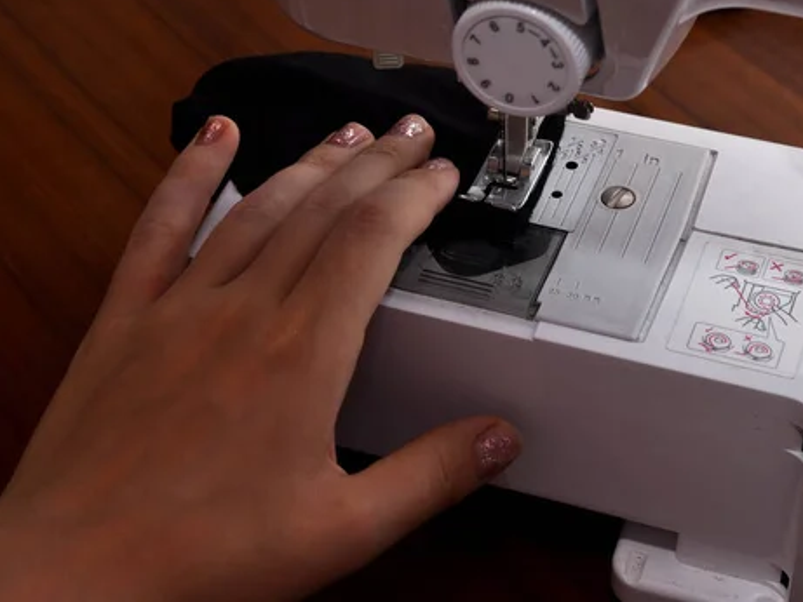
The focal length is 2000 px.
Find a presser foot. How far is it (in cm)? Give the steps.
Location: (512, 166)
Edge pixels: (492, 206), (535, 120)
Size in the image = √((535 − 492)² + (206 − 120)²) = 96 px
Physical size ≈ 2.4 cm
Distance from the camera = focal length × physical size / size in the image = 2000 × 2.4 / 96 = 50.0 cm
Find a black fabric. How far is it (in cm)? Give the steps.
Location: (370, 101)
Edge pixels: (202, 77), (533, 202)
Size in the image = √((533 − 202)² + (202 − 77)²) = 354 px
Physical size ≈ 9.5 cm
Distance from the camera = focal length × physical size / size in the image = 2000 × 9.5 / 354 = 53.7 cm
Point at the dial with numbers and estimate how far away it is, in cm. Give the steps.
Location: (519, 58)
Edge pixels: (455, 32), (582, 82)
Size in the image = √((582 − 455)² + (82 − 32)²) = 136 px
Physical size ≈ 3.1 cm
Distance from the camera = focal length × physical size / size in the image = 2000 × 3.1 / 136 = 45.6 cm
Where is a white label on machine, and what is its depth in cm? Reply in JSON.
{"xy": [749, 307], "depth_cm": 48.4}
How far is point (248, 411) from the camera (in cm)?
45.4
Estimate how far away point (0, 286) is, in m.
0.593
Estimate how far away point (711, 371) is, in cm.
46.8
